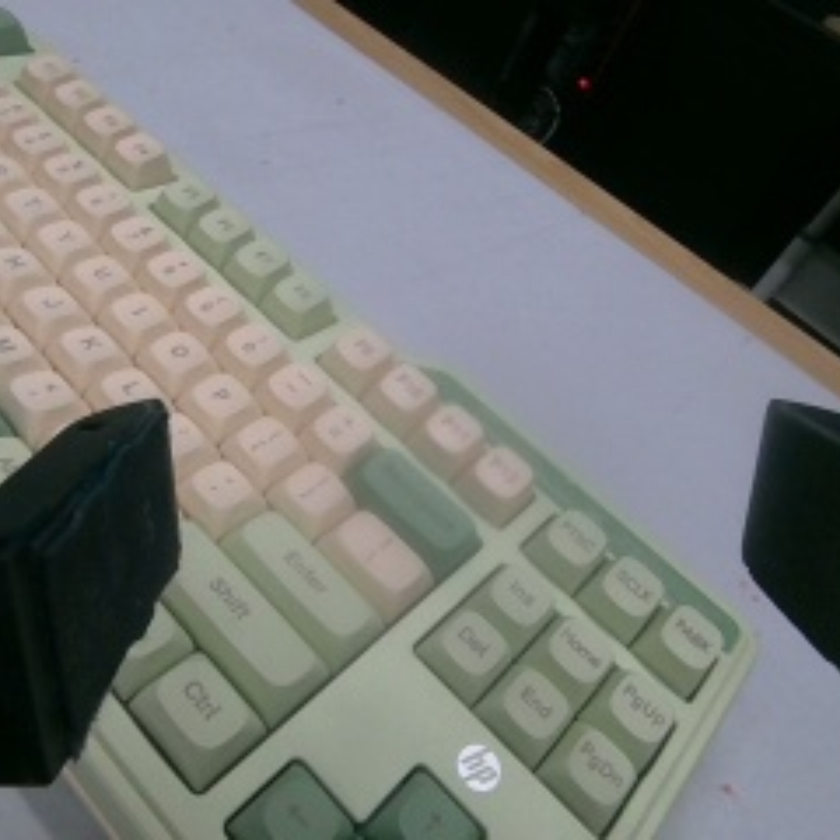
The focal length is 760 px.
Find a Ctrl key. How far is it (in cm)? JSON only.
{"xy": [197, 722], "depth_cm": 14.8}
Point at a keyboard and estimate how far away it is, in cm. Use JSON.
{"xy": [435, 663], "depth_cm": 17.8}
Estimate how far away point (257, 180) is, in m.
0.355
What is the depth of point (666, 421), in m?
0.331
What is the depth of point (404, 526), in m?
0.196
